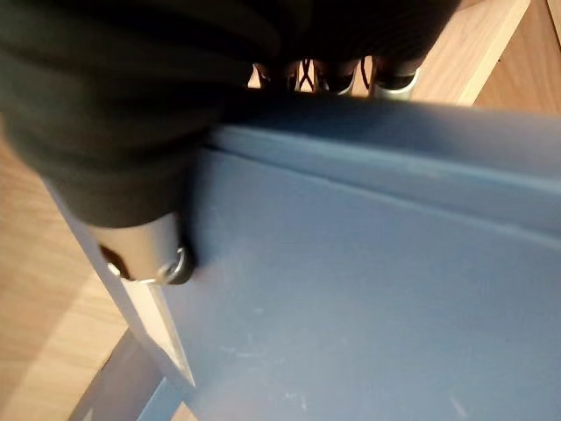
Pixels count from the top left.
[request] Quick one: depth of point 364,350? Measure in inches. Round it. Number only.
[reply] 3
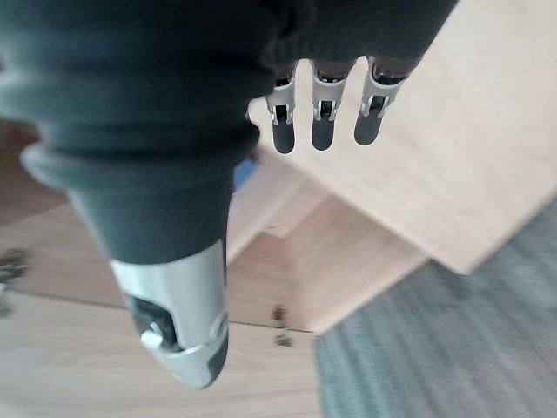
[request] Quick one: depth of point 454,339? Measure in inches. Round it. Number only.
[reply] 20
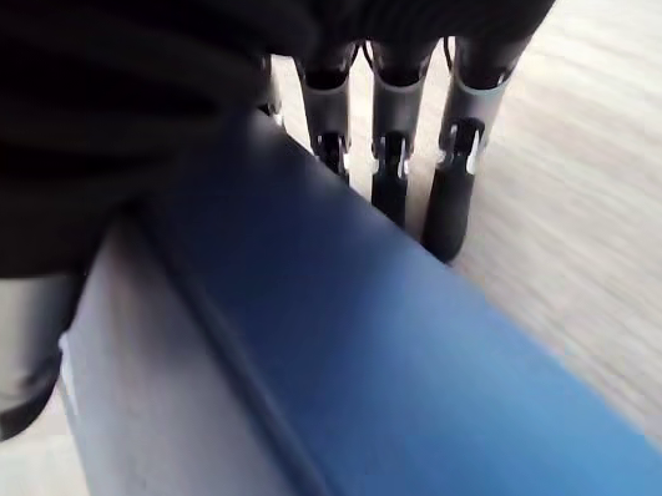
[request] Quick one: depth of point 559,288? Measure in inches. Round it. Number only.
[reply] 7
